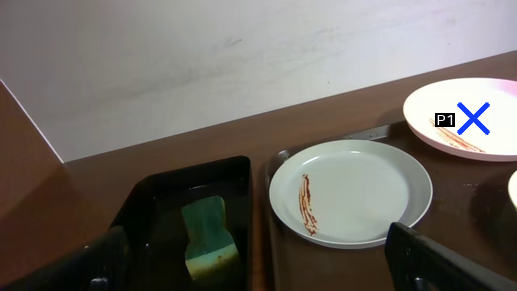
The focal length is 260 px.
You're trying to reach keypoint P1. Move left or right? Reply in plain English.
That's right.
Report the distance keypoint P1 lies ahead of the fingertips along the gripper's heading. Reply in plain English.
Keypoint P1 is 11.5 inches ahead.
